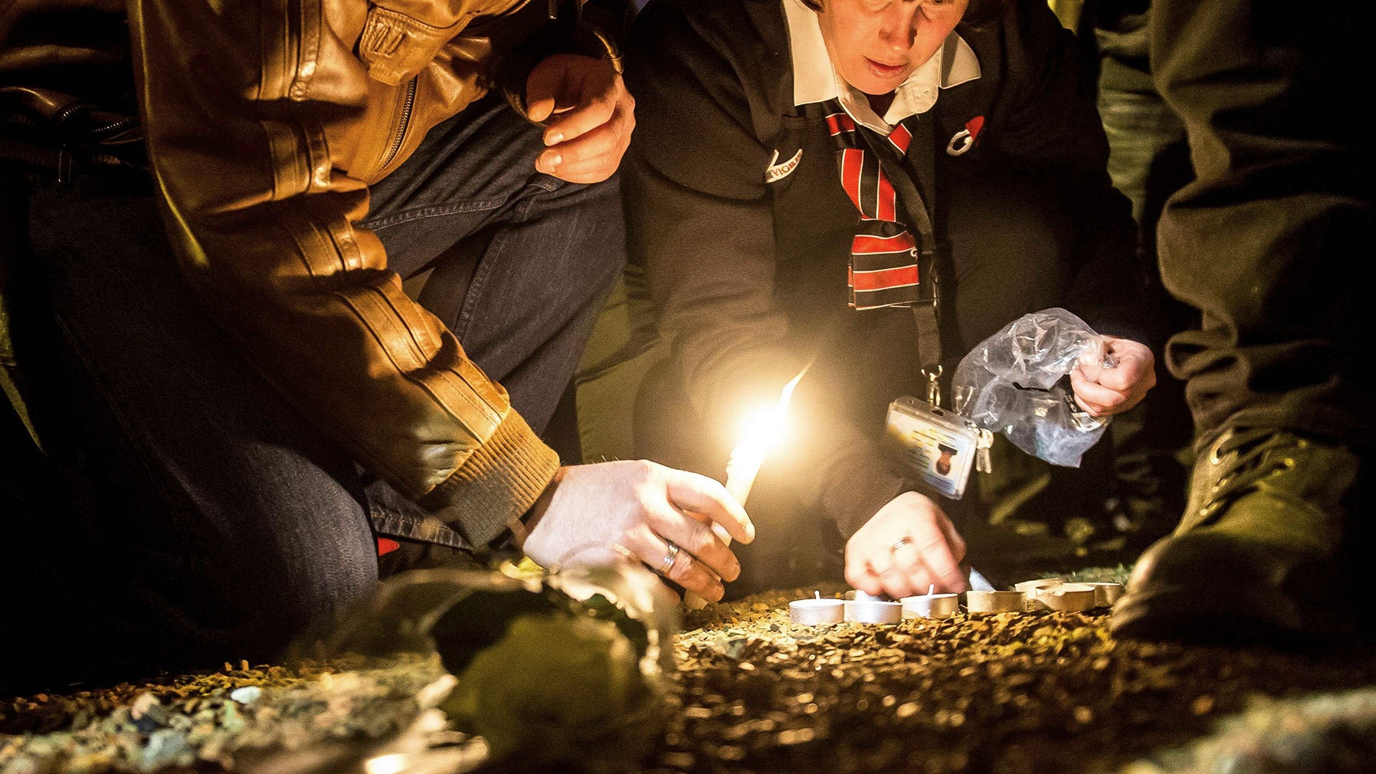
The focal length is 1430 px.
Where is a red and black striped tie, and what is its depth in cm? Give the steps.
Position in the image: (879, 220)
Opposite edges: (837, 101), (893, 303)
Size in the image = sqrt((893 - 837)**2 + (303 - 101)**2) = 210 px
True size ~ 15.5 cm
Distance = focal length * true size / size in the image = 1430 * 15.5 / 210 = 105.5 cm
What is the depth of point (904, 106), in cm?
103.5
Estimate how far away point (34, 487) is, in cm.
83.7
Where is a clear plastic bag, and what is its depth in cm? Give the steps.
Position in the image: (1031, 387)
Opposite edges: (1007, 326), (1061, 464)
Size in the image = sqrt((1061 - 1007)**2 + (464 - 326)**2) = 148 px
True size ~ 11.4 cm
Distance = focal length * true size / size in the image = 1430 * 11.4 / 148 = 110.1 cm
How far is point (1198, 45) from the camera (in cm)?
66.3
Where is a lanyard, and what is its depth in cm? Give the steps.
Position in the image: (925, 244)
Opposite edges: (915, 121), (940, 404)
Size in the image = sqrt((940 - 915)**2 + (404 - 121)**2) = 284 px
True size ~ 20.9 cm
Distance = focal length * true size / size in the image = 1430 * 20.9 / 284 = 105.2 cm
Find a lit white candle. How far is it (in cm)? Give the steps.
Position in the image: (748, 462)
Opposite edges: (689, 606), (802, 371)
Size in the image = sqrt((802 - 689)**2 + (606 - 371)**2) = 261 px
True size ~ 16.5 cm
Distance = focal length * true size / size in the image = 1430 * 16.5 / 261 = 90.4 cm
